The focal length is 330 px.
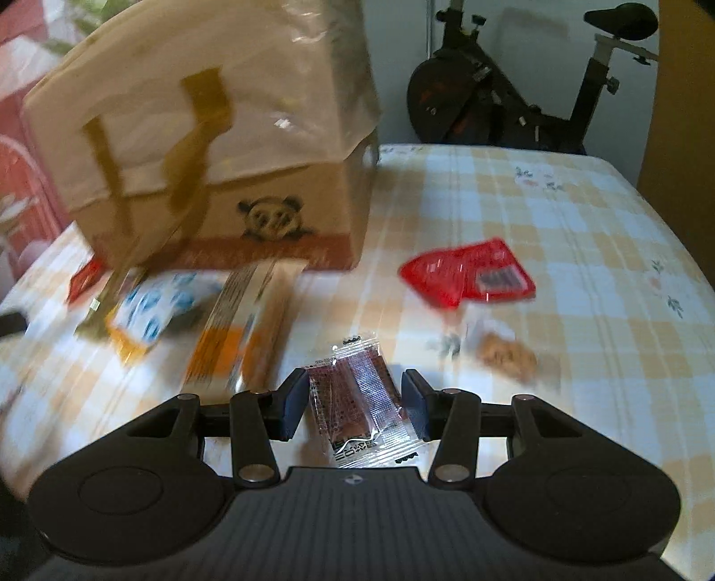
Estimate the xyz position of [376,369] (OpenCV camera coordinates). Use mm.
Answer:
(10, 33, 144)

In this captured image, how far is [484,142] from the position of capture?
1143 millimetres

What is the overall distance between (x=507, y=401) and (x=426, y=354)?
5.4 cm

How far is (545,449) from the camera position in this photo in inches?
2.23

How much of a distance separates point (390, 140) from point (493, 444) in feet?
5.28

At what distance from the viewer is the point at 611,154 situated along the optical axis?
857 mm

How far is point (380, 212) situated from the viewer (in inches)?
11.71

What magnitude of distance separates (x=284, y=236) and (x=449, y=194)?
0.18 m

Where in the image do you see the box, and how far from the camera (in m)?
(277,209), 0.211 m

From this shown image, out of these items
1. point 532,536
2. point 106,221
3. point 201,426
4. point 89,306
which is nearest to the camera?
point 532,536

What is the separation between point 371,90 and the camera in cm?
25.9

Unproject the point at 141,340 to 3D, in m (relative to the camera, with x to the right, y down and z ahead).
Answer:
(-0.134, 0.029, 0.179)

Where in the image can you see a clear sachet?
(357, 402)

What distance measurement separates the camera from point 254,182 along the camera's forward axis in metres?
0.20

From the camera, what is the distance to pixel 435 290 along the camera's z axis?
0.670ft

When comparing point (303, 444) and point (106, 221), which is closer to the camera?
point (303, 444)

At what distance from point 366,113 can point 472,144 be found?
116.9cm

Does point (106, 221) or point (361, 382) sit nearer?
point (361, 382)

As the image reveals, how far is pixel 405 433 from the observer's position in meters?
0.12
